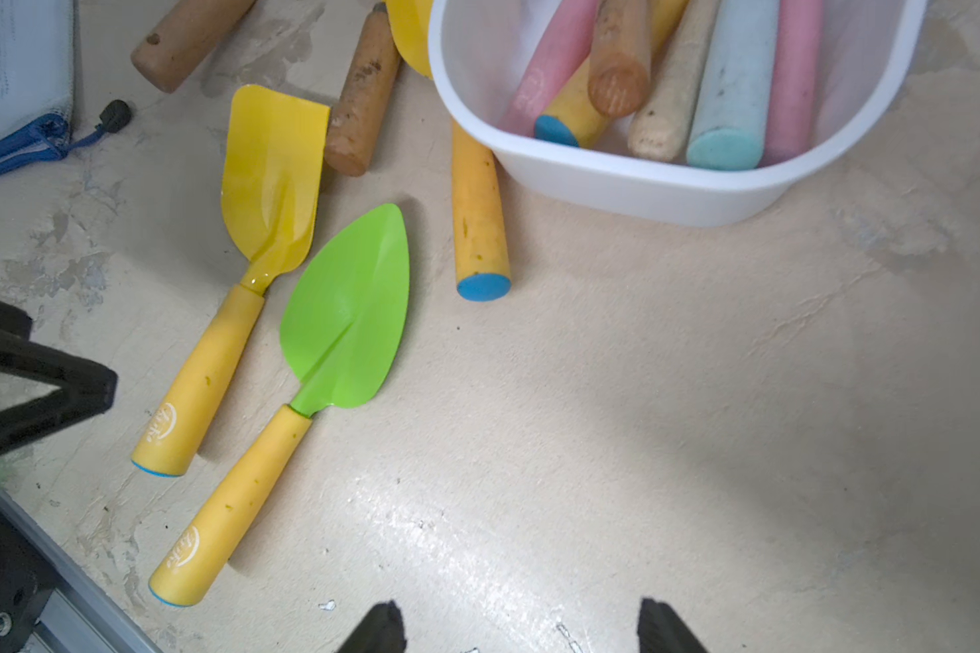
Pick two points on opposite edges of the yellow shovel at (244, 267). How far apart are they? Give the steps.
Real size ≈ 19.6 cm
Opposite edges: (188, 467), (292, 98)
Apparent size = √((292 - 188)² + (467 - 98)²) = 383 px
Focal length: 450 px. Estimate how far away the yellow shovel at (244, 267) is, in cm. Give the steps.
Distance = focal length · real size / apparent size = 450 · 19.6 / 383 = 23.0 cm
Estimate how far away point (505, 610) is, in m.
0.217
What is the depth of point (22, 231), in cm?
31.2
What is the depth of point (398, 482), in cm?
23.6
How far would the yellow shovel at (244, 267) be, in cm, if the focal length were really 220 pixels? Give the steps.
Distance = focal length · real size / apparent size = 220 · 19.6 / 383 = 11.3 cm
